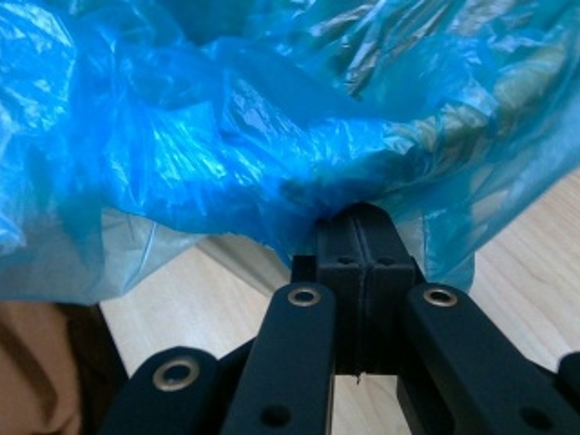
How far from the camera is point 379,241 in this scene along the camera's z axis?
0.281 ft

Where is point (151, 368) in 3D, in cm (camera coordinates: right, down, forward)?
(-2.1, 2.2, 5.9)

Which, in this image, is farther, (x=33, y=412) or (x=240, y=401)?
(x=33, y=412)

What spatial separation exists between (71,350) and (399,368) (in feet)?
0.944

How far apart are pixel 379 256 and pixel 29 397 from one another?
29.6 cm

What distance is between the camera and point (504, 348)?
5.6cm

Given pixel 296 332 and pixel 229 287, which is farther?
pixel 229 287

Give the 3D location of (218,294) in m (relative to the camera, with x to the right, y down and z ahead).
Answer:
(-0.050, 0.054, 0.279)

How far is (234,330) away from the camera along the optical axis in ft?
0.873

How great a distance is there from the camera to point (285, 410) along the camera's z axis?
49mm

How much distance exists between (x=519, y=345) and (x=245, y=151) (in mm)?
224

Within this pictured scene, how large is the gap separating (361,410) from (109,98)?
213 mm

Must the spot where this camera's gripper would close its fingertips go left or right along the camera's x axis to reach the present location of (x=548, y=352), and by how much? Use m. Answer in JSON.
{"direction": "right", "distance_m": 0.140}

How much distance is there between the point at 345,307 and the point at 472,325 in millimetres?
25

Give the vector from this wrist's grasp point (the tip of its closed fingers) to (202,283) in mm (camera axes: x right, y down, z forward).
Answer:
(-77, 41, 173)

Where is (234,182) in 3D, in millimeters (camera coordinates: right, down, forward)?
(-13, -8, 93)

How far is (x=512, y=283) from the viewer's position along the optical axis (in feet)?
0.815

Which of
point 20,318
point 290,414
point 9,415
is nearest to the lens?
point 290,414

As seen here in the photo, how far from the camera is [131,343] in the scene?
27.3 cm

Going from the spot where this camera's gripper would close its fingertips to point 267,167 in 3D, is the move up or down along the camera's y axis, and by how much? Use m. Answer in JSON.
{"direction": "up", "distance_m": 0.018}

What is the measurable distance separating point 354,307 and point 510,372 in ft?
0.107

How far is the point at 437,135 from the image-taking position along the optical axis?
0.092m

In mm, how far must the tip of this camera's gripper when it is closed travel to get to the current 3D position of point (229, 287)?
183

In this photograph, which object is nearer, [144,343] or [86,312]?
[144,343]

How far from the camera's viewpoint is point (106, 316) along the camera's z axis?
0.939 feet

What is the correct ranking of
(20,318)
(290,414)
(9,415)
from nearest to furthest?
(290,414) < (9,415) < (20,318)

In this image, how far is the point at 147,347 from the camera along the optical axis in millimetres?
271
